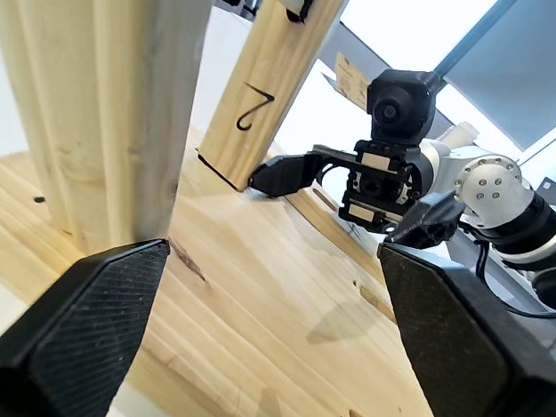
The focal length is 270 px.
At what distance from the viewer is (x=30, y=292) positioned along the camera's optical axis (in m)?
0.11

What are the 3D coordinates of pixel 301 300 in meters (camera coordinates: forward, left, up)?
(0.190, -0.017, -0.066)

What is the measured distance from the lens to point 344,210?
26.7 cm

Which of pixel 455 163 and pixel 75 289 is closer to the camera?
pixel 75 289

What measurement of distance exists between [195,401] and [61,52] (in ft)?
0.43

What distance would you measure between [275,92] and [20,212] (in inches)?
6.34

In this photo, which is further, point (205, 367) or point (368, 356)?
point (368, 356)

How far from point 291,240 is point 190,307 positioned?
11.3 centimetres

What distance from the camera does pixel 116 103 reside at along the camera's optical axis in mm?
74

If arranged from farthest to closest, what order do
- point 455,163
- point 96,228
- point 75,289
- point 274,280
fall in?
point 455,163 → point 274,280 → point 96,228 → point 75,289

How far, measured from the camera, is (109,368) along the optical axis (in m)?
0.07

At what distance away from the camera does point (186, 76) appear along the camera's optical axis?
0.08m

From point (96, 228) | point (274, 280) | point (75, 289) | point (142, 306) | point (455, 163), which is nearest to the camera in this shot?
point (75, 289)

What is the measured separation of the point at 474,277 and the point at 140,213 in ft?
0.34

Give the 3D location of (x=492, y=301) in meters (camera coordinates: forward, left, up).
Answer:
(0.061, -0.050, -0.022)

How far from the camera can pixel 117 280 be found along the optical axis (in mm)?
72

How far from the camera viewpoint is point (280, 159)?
0.24 meters

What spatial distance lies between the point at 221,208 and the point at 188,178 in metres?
0.04

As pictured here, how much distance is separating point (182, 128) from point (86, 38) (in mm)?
33

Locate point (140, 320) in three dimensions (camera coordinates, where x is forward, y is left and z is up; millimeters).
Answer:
(83, 43, -35)

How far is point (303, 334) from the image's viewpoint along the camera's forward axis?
16.9 cm

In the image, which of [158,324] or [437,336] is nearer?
[437,336]

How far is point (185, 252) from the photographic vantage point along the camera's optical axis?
16.3cm
